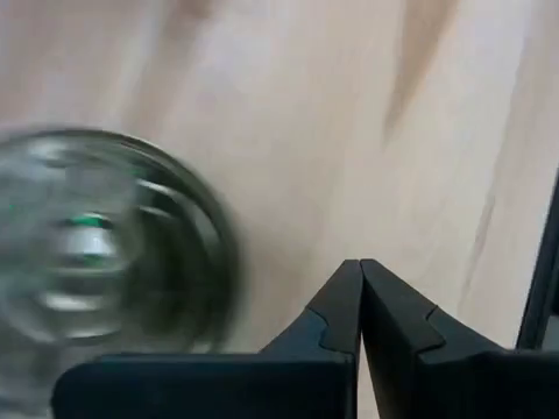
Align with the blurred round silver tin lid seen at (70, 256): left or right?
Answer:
Left.
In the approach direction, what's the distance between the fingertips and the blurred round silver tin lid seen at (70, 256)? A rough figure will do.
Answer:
22 mm.
